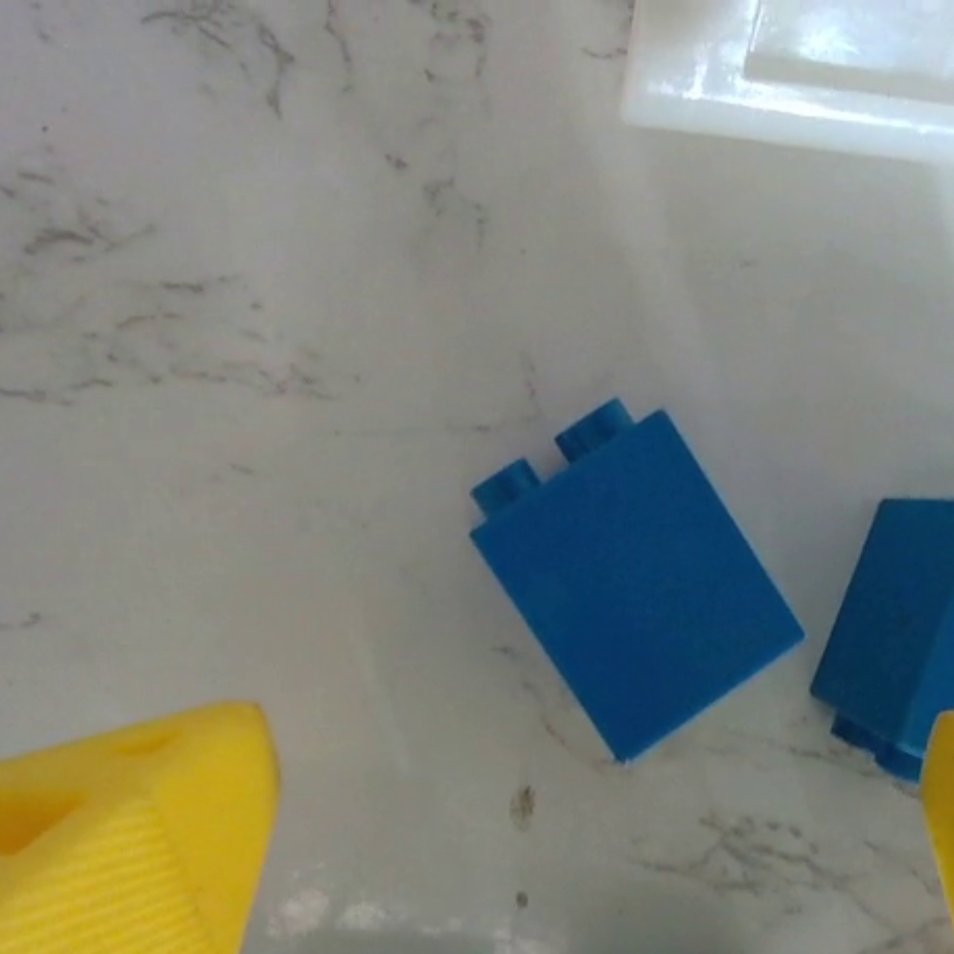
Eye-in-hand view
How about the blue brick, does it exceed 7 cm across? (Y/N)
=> N
